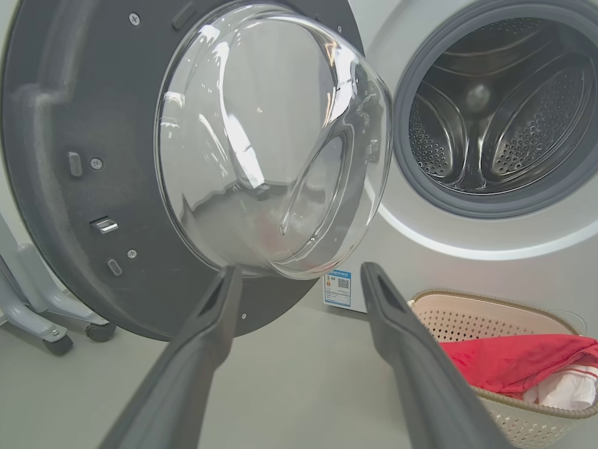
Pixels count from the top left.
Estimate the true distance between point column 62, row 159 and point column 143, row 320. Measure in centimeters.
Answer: It comes to 15.5 centimeters.
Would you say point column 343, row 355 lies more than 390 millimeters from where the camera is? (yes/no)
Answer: yes
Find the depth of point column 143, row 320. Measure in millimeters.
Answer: It's 279 millimeters away.
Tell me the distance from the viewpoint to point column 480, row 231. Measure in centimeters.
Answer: It's roughly 54.2 centimeters from the lens.
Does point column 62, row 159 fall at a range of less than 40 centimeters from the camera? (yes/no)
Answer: yes
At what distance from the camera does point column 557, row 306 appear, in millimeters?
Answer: I'd say 533 millimeters.
